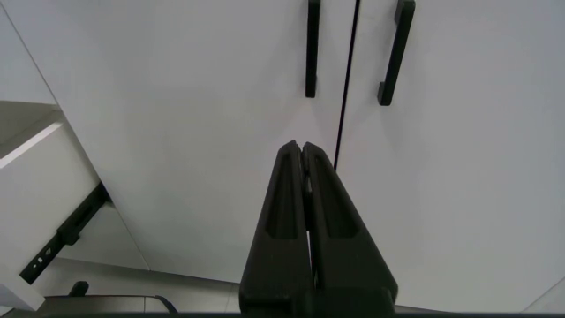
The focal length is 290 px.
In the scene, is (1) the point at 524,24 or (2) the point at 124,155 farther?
(2) the point at 124,155

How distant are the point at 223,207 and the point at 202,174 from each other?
7.5 cm

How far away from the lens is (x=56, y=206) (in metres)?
0.45

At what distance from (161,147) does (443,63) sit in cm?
37.5

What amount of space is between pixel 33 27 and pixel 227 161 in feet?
0.90

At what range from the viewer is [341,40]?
11.50 inches

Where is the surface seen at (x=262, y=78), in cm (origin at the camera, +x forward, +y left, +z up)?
(33.2, 1.8, 9.6)

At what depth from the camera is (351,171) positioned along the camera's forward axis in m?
0.40

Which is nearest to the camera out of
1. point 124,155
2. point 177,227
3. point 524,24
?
point 524,24

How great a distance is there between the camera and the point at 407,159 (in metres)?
0.37

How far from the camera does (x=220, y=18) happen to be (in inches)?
11.70

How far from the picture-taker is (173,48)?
324mm

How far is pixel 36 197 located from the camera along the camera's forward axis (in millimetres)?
413

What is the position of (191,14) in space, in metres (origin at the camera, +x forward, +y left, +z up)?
(0.298, 0.091, 0.154)

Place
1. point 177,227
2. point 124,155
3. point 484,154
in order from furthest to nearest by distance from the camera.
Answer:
1. point 177,227
2. point 124,155
3. point 484,154

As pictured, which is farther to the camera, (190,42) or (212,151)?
(212,151)

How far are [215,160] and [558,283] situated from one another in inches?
23.90

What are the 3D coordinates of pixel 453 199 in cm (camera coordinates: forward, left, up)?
(40.3, -24.8, -5.3)

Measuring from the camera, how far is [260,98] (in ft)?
1.14

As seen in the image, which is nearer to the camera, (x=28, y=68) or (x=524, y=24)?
(x=524, y=24)

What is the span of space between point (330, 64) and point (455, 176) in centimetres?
22.8

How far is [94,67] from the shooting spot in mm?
355

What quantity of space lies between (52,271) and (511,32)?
104.3 centimetres
